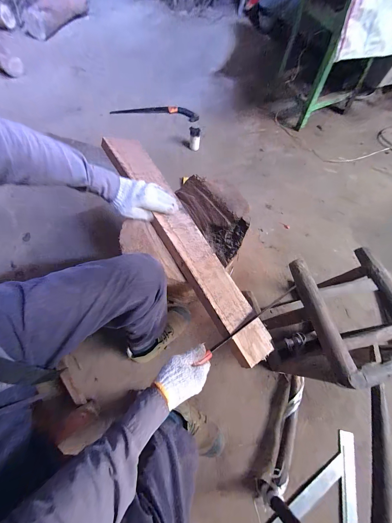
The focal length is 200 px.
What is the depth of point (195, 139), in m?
1.088
